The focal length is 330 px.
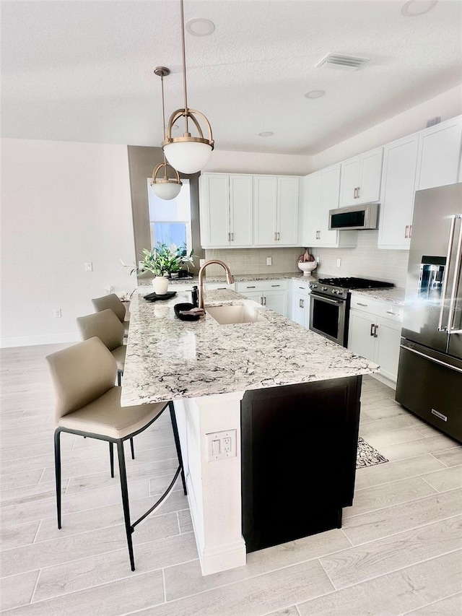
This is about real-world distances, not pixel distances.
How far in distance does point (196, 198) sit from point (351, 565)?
477 centimetres

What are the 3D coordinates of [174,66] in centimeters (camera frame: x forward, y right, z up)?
(254, -44, 188)

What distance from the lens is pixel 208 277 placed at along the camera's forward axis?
16.8 ft

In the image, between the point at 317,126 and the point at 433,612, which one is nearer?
the point at 433,612

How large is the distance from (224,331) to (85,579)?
4.41 feet

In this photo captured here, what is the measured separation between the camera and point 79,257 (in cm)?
478

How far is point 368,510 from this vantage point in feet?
5.99

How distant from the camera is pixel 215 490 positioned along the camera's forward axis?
4.57ft

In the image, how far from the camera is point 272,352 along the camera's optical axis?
1551 millimetres

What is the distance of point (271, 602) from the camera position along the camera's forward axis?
136cm

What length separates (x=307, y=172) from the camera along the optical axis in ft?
17.9

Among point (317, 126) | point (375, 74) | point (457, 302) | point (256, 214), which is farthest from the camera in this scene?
point (256, 214)

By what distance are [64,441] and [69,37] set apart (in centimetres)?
289

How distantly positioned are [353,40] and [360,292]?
7.13 feet

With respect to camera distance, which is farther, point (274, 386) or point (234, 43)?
point (234, 43)

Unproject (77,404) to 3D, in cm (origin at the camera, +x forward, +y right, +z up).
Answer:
(162, -76, -48)

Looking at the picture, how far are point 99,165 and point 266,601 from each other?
5051mm

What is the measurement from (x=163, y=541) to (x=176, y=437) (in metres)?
0.56

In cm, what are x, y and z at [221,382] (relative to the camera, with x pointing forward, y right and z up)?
(122, -3, -28)

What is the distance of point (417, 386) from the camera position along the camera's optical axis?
2699 mm

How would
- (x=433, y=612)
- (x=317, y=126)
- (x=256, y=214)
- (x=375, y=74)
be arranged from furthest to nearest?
(x=256, y=214)
(x=317, y=126)
(x=375, y=74)
(x=433, y=612)

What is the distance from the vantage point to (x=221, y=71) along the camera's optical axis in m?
2.63
